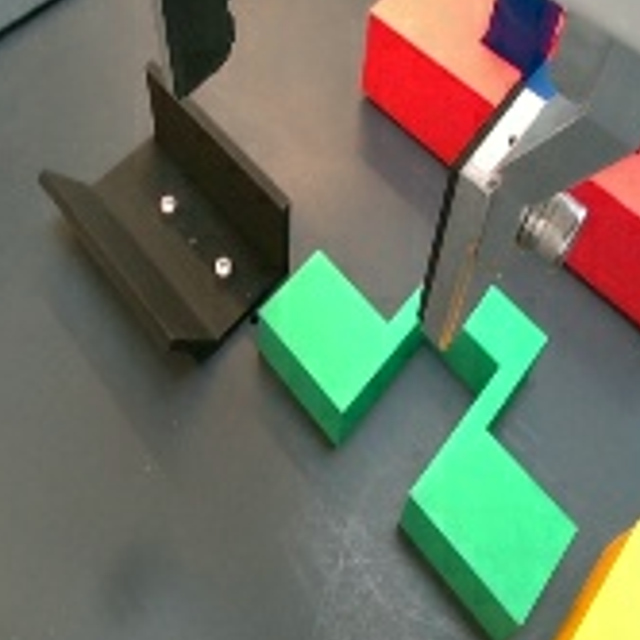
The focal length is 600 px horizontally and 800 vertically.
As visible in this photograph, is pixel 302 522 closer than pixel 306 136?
Yes

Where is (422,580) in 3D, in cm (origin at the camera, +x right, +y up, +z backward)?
(4.8, -9.3, -29.2)

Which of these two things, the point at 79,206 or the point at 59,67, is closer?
the point at 79,206

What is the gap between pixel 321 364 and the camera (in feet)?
0.988

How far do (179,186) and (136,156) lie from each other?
3.6 centimetres

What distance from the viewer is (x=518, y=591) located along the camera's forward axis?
26.2 centimetres

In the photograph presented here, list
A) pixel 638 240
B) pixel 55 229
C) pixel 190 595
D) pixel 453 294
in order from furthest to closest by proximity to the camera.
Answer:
pixel 55 229 → pixel 638 240 → pixel 190 595 → pixel 453 294

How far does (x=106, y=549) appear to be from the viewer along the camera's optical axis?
0.286m

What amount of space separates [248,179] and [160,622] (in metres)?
0.175

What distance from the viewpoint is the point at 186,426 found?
0.316 metres

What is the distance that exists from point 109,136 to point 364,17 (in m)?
0.206

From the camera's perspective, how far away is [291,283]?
0.320m

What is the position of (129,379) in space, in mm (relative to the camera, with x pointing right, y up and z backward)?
(-105, -25, -324)

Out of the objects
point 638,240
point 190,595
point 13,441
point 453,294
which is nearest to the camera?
point 453,294

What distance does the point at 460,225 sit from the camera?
0.390ft

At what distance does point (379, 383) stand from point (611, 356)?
0.449 ft

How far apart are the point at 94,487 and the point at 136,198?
14.0cm

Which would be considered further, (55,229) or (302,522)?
(55,229)

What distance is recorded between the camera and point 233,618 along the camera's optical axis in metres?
0.278

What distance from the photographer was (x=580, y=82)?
9.8 cm

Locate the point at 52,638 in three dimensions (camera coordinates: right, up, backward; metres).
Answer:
(-0.122, -0.109, -0.268)

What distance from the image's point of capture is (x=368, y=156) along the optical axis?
40.4cm

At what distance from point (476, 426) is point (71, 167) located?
0.916 feet
